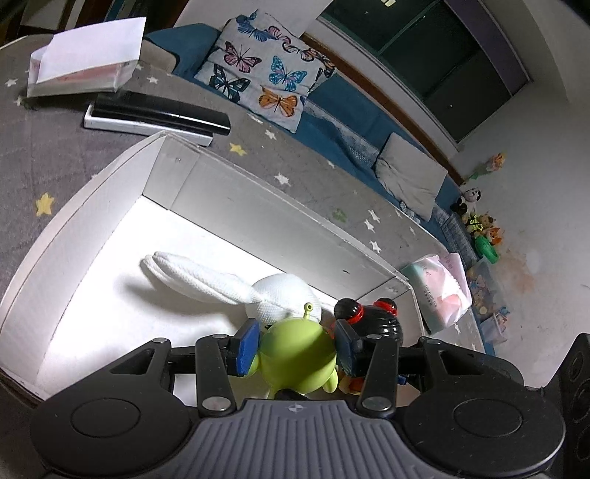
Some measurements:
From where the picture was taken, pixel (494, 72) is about 1.755 metres away.
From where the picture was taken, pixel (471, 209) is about 2.095 metres away.
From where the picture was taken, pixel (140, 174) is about 0.170 metres away.
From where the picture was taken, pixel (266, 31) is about 1.089 metres away.
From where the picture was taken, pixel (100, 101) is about 0.186 metres away.
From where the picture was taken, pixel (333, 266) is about 0.255 metres away.
